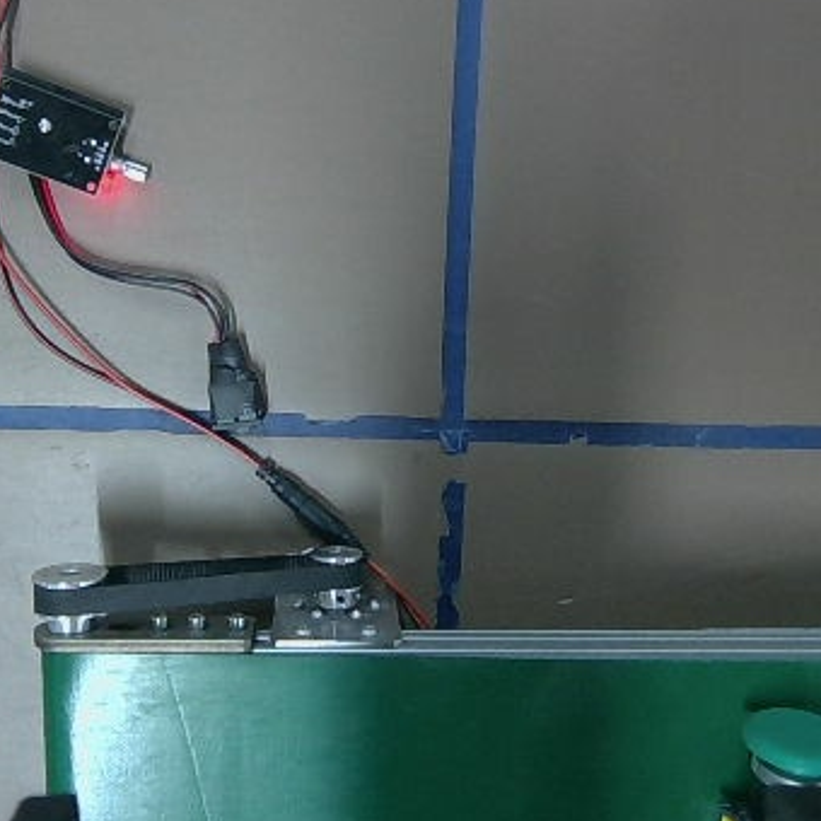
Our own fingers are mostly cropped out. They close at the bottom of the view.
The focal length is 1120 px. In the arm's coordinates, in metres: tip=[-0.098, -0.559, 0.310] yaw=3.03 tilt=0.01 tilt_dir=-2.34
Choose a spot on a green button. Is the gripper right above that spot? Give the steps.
Green button: at (800, 744)
Where the gripper would land: (358, 467)
Error right in the picture ~ 0.162 m
Error up in the picture ~ -0.097 m
Picture right, in the arm's axes = (cos(yaw), sin(yaw)) = (cos(3.03), sin(3.03)) = (-0.994, 0.111)
Picture up, in the arm's axes = (-sin(yaw), cos(yaw)) = (-0.111, -0.994)
Move = error right * picture right + error up * picture up = 0.162 * (-0.994, 0.111) + (-0.097) * (-0.111, -0.994) = (-0.150, 0.114) m
Goal = tip + move = (-0.098, -0.559) + (-0.150, 0.114) = (-0.248, -0.445) m
Length of the move = sqrt((-0.150)**2 + 0.114**2) = 0.188 m
Lined up (within 0.02 m)? 0.188 >= 0.02, so no
